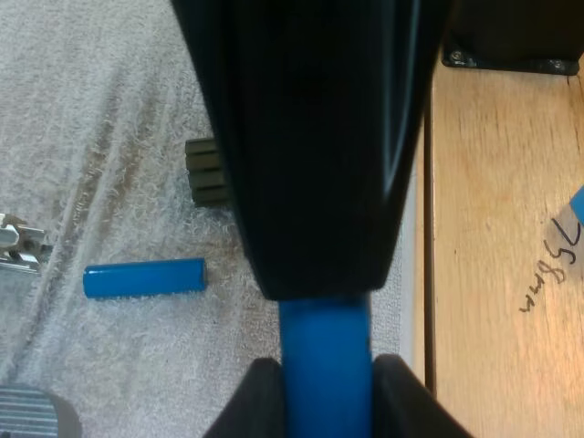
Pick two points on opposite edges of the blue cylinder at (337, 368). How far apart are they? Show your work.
True size ≈ 1.4 cm
Opposite edges: (284, 371), (370, 367)
Size in pixels = √((370 - 284)² + (371 - 367)²) = 86 px
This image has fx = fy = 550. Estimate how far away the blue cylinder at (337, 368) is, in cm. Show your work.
Depth = focal length × true size / size in pixels = 550 × 1.4 / 86 = 9.0 cm
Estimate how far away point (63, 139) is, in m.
0.36
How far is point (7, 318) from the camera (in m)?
0.31
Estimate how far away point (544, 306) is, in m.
0.31
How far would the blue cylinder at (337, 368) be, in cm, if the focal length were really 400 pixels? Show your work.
Depth = focal length × true size / size in pixels = 400 × 1.4 / 86 = 6.5 cm
